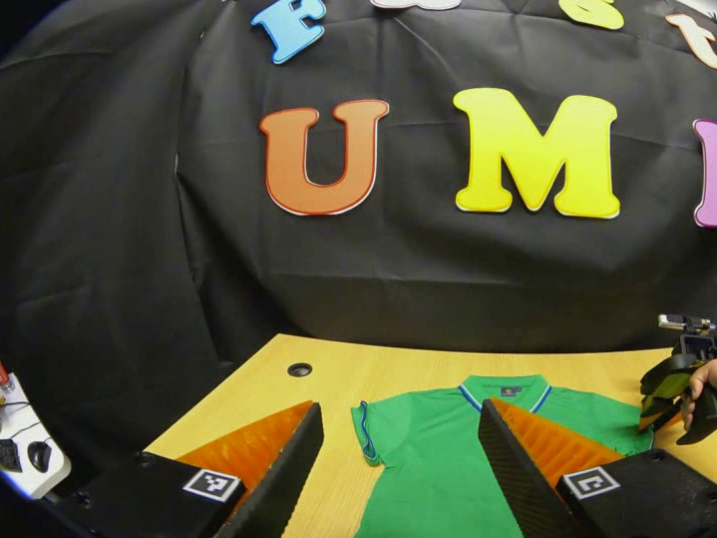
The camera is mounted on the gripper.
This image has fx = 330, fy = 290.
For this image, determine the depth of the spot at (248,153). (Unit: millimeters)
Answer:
around 707 millimeters
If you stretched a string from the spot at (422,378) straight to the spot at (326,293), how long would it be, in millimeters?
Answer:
around 296 millimeters
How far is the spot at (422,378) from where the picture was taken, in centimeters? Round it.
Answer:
around 56 centimeters
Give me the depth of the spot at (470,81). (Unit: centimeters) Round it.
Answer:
around 52 centimeters
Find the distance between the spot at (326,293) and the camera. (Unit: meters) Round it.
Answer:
around 0.71 meters
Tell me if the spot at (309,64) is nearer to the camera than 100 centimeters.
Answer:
yes
